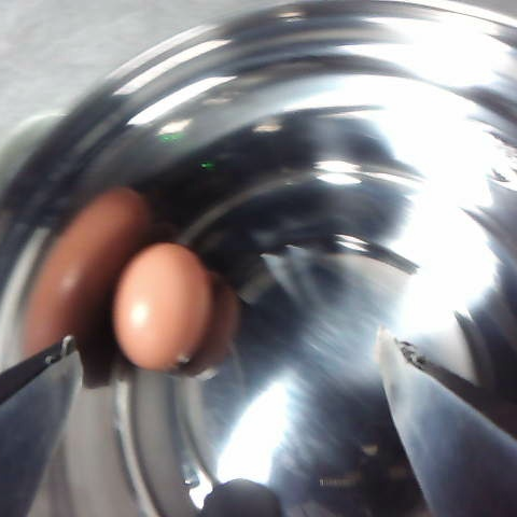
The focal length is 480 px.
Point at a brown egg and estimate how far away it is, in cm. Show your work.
Pixel: (163, 301)
Edge pixels: (162, 243), (162, 369)
Apparent span = 369 − 243 = 126 px
True span ≈ 5.7 cm
Distance = focal length × true span ÷ apparent span = 480 × 5.7 ÷ 126 = 21.7 cm
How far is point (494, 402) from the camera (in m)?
0.097
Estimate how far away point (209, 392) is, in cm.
25.3
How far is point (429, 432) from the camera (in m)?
0.109
